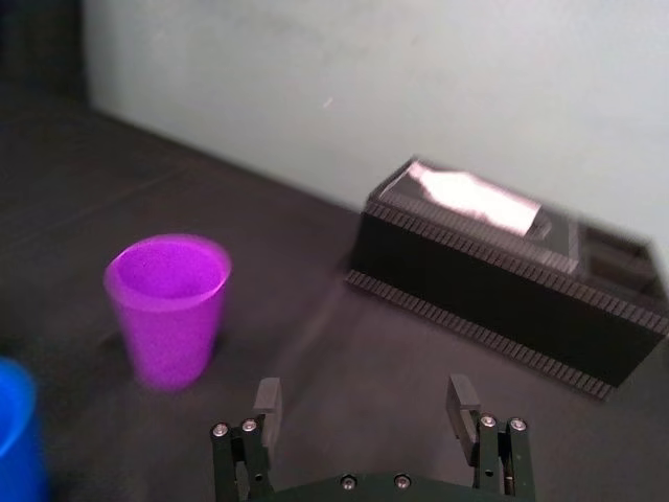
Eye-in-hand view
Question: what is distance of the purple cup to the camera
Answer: Estimated at 21.4 centimetres.

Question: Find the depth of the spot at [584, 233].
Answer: I'd say 36.2 centimetres.

